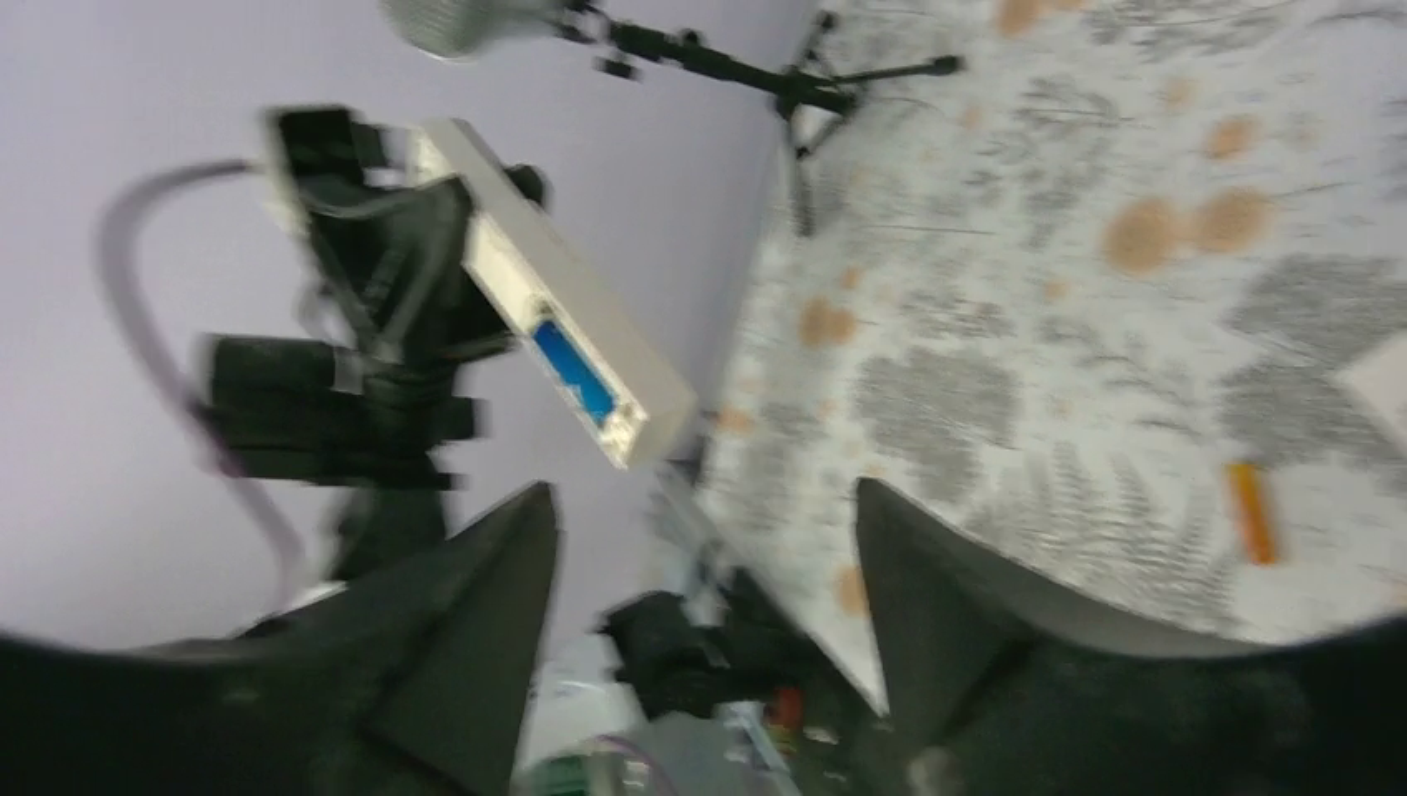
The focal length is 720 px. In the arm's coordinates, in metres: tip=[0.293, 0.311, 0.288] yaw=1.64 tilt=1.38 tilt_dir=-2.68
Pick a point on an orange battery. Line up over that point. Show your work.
Orange battery: at (1243, 473)
Spot straight below the gripper: (1376, 535)
Gap right in the image ≈ -0.038 m
Gap up in the image ≈ 0.029 m
Image right, in the arm's axes = (cos(yaw), sin(yaw)) = (cos(1.64), sin(1.64)) = (-0.069, 0.998)
Image up, in the arm's axes = (-sin(yaw), cos(yaw)) = (-0.998, -0.069)
Move = gap right × image right + gap up × image up = -0.038 × (-0.069, 0.998) + 0.029 × (-0.998, -0.069) = (-0.026, -0.040) m
Target = tip + move = (0.293, 0.311) + (-0.026, -0.040) = (0.267, 0.271) m
Length of the move = √((-0.026)² + (-0.040)²) = 0.048 m
Already lined up (within 0.02 m)? 0.048 ≥ 0.02, so no
